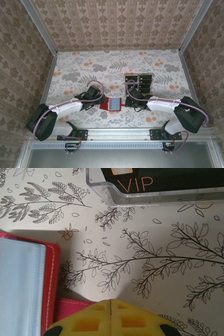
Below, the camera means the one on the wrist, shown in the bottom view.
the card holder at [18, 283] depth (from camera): 123 mm.
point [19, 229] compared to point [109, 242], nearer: Point [109, 242].
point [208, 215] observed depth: 89 mm.
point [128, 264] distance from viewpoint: 108 mm.
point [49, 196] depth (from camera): 128 mm.
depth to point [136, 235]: 105 mm.
